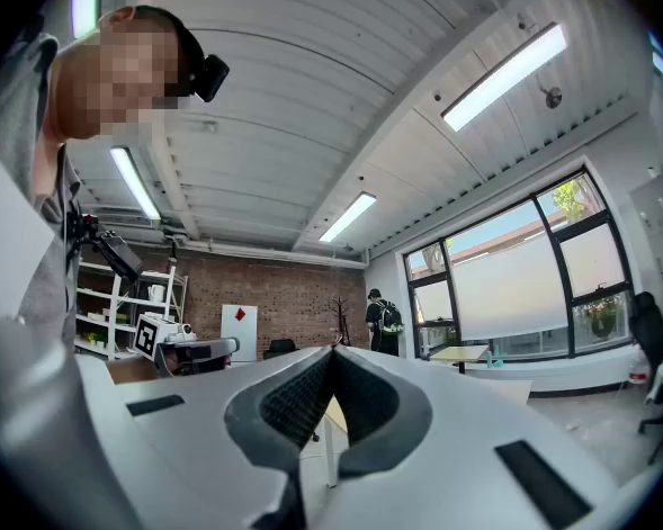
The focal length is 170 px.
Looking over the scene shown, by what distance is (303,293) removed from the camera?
136.44 inches

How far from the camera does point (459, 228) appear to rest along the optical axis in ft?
8.125

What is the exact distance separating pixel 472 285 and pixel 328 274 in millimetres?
2847

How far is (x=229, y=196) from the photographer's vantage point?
2.034 meters

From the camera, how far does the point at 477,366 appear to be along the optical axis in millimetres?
1778

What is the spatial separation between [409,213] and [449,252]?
1.068 metres

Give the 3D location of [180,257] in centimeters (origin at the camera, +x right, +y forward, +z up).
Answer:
(-277.3, 254.7, 13.8)

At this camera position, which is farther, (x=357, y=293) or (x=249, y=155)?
(x=357, y=293)

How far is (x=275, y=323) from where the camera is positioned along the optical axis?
3033 millimetres

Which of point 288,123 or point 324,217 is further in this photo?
point 324,217

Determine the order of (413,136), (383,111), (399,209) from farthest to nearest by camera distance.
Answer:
(399,209) > (413,136) > (383,111)

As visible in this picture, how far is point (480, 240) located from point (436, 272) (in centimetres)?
97.9

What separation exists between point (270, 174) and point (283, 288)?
7.085ft

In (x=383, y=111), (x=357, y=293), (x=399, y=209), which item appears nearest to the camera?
(x=383, y=111)

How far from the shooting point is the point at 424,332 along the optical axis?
294.5 centimetres

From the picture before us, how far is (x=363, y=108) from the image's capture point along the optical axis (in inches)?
43.66

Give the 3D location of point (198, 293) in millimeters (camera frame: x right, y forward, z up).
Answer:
(-2340, 2558, -499)

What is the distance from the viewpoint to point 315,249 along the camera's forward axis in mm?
3812

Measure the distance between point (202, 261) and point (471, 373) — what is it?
4.745 meters

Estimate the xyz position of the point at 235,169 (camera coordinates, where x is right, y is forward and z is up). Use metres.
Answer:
(-1.088, 1.636, 1.079)

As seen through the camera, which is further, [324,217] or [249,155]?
[324,217]

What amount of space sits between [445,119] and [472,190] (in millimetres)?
1700

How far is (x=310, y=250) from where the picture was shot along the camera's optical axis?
3.858 meters
